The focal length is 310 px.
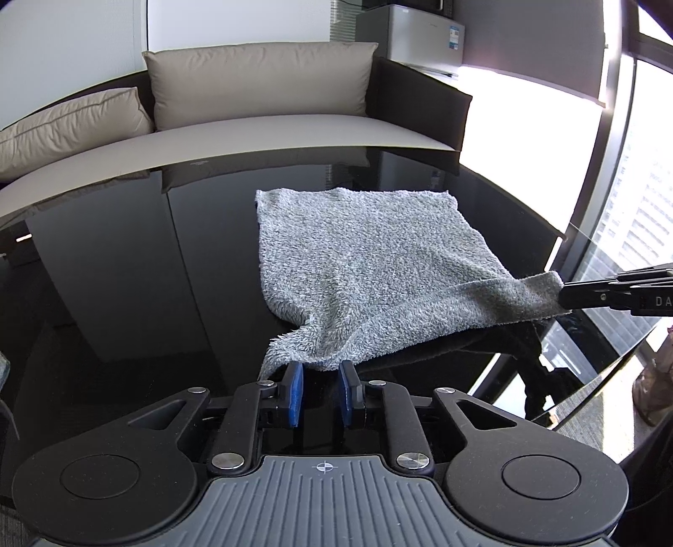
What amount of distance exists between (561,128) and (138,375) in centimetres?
157.5

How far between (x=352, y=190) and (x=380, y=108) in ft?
3.759

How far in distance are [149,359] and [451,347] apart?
22.3 cm

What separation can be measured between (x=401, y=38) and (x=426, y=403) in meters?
1.751

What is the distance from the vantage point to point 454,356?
0.211 meters

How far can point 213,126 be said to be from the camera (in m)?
0.951

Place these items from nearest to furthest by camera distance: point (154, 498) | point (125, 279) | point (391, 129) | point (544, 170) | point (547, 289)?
point (154, 498) < point (547, 289) < point (125, 279) < point (391, 129) < point (544, 170)

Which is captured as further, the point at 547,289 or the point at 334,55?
the point at 334,55

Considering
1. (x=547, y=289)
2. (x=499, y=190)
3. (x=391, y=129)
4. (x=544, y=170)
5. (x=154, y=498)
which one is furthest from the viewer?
(x=544, y=170)

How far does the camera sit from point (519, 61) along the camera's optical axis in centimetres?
94.9

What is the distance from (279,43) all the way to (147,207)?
111.7 cm

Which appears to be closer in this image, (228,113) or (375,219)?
(375,219)

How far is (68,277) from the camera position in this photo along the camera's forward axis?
0.900ft

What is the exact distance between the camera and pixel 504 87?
1123mm

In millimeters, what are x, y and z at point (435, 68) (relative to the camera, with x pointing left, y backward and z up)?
(-609, -1306, 1237)

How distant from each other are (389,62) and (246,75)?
0.647 metres

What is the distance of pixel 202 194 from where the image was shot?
0.417 m

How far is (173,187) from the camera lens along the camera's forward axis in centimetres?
44.4

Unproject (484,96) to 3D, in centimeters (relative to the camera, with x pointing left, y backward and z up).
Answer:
(-86.4, -128.7, 107.1)

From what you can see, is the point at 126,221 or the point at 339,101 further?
the point at 339,101

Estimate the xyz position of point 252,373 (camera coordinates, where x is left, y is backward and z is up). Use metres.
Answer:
(0.048, -0.203, -0.051)

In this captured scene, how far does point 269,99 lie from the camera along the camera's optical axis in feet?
3.567

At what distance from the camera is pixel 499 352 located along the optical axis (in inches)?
8.37
